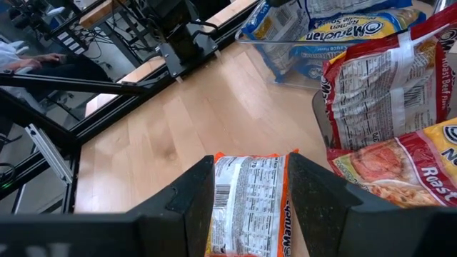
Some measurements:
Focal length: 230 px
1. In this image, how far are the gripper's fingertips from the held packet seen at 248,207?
6.7 in.
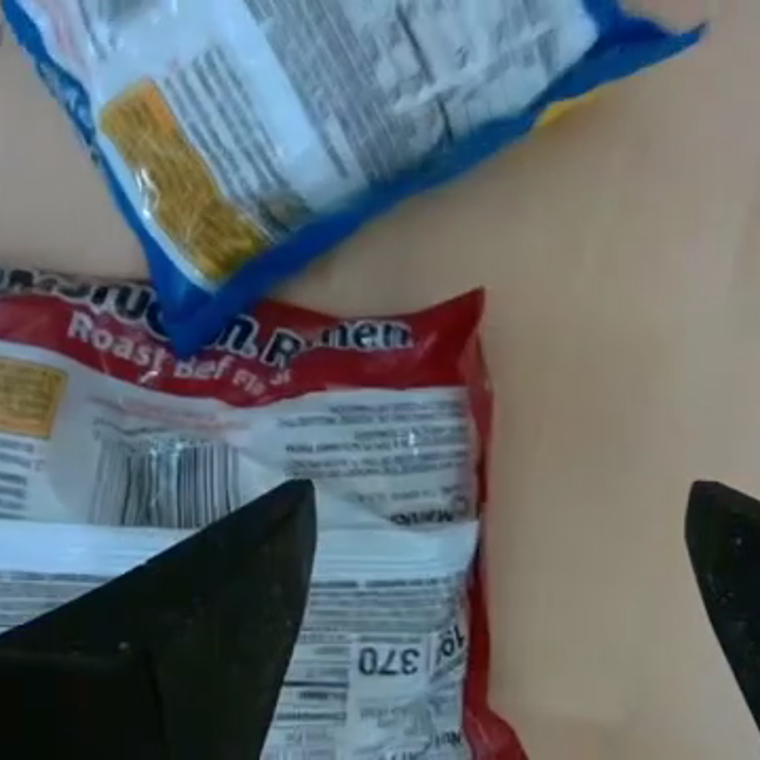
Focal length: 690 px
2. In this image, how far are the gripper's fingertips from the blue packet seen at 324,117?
2.9 in.
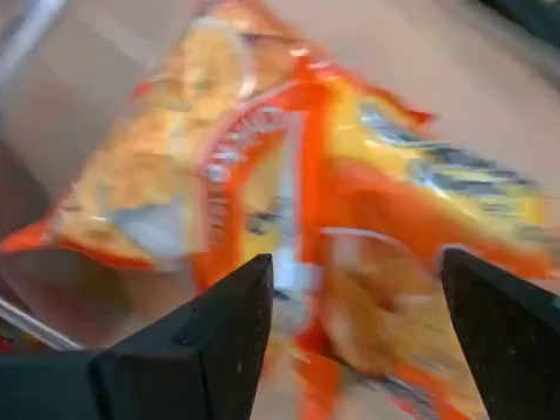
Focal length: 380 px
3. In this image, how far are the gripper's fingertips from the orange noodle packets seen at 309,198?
1.9 in.
